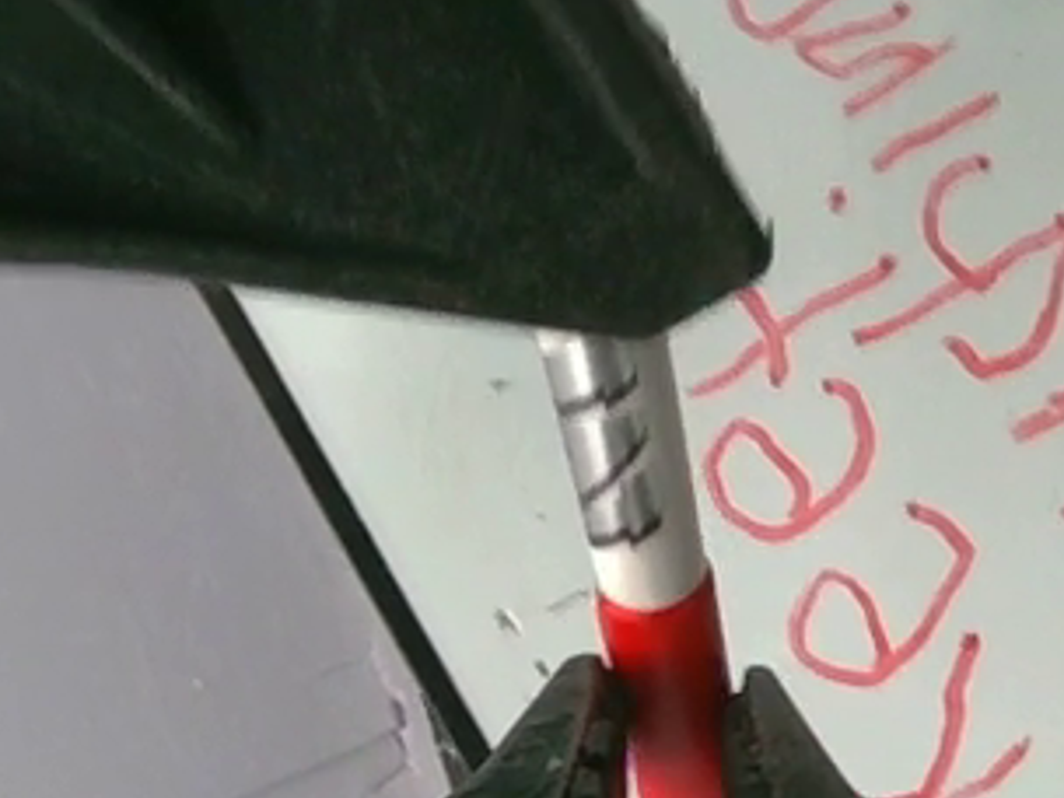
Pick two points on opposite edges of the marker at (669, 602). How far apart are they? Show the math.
True size: about 1.0 cm
Edges: (600, 617), (713, 593)
Size in pixels = sqrt((713 - 600)^2 + (617 - 593)^2) = 116 px
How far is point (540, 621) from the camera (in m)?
0.269
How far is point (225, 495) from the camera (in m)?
0.731
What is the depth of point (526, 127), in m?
0.095
